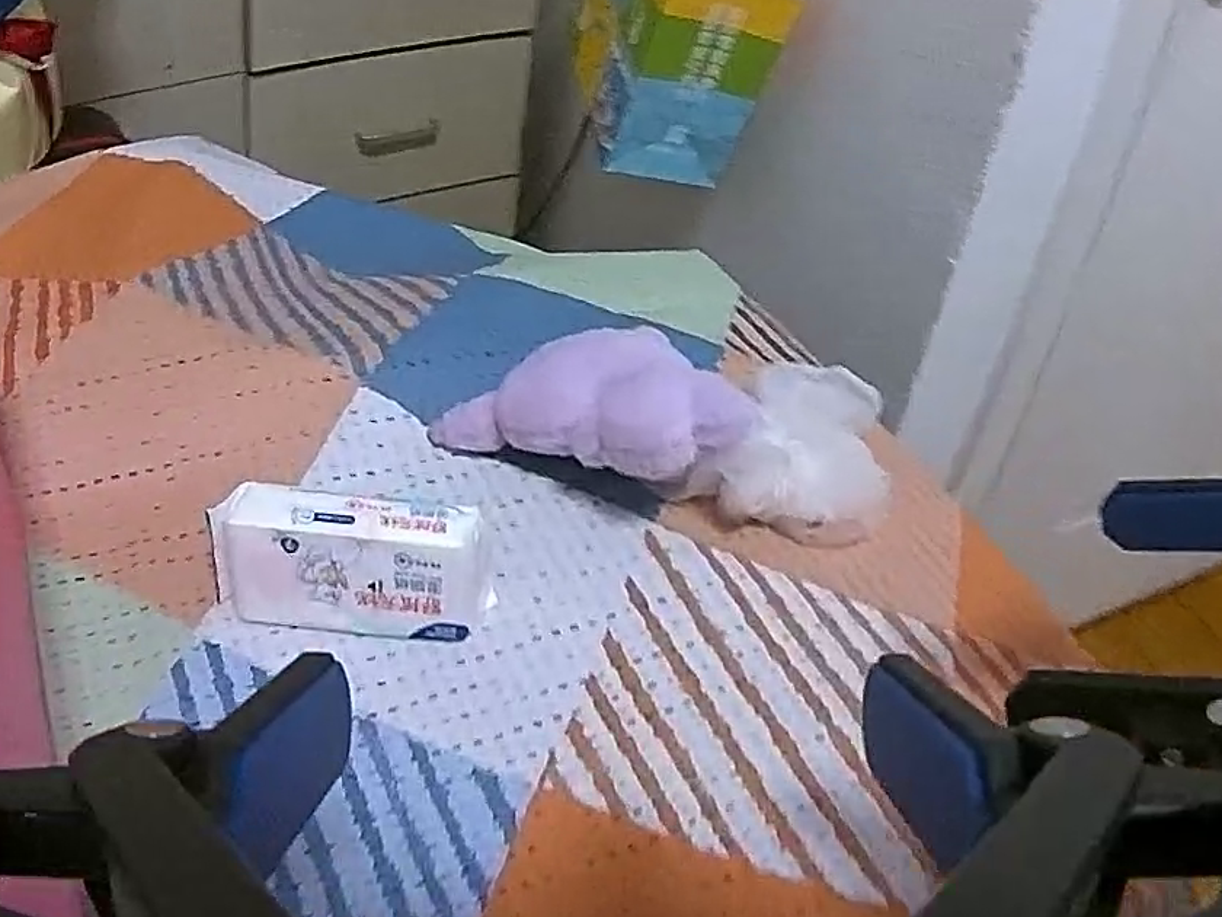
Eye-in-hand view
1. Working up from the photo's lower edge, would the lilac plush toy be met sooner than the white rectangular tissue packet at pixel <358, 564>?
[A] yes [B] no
B
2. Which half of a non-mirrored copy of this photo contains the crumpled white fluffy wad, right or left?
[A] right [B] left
A
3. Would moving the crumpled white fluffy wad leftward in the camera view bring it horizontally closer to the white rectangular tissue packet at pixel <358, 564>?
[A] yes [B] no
A
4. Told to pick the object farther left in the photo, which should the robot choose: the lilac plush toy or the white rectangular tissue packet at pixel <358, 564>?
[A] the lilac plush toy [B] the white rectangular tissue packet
B
